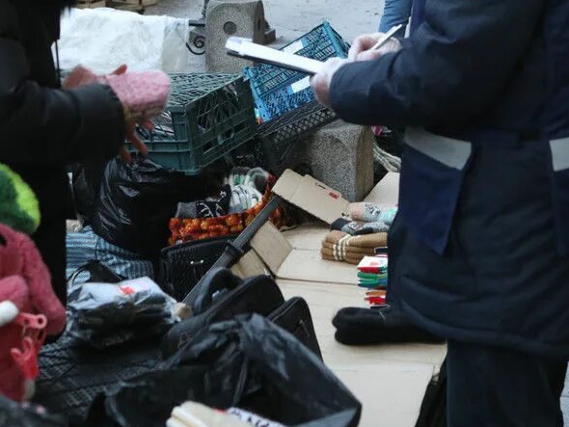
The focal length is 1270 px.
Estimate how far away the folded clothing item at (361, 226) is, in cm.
485.9
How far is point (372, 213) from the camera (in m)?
5.03
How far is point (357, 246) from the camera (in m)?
4.65
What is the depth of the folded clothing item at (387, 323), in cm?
392.2
